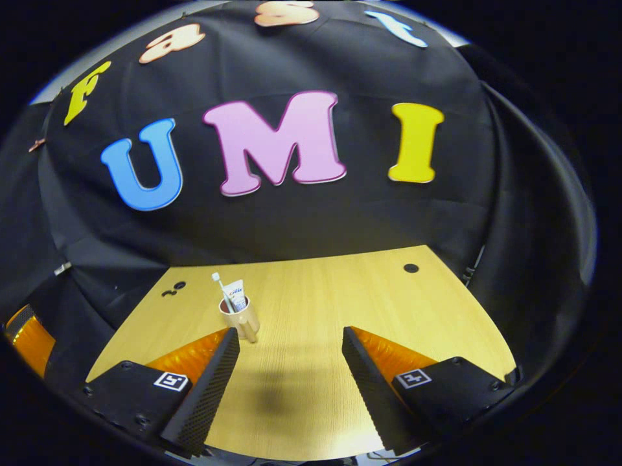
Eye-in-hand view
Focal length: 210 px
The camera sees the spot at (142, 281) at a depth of 695mm.
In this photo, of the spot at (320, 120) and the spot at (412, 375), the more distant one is the spot at (320, 120).
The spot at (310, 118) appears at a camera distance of 479mm.
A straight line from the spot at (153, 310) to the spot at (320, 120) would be 848mm long.
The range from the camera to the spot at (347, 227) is 682mm.
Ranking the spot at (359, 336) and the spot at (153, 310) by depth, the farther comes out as the spot at (153, 310).
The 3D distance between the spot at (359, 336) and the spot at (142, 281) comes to 983mm.
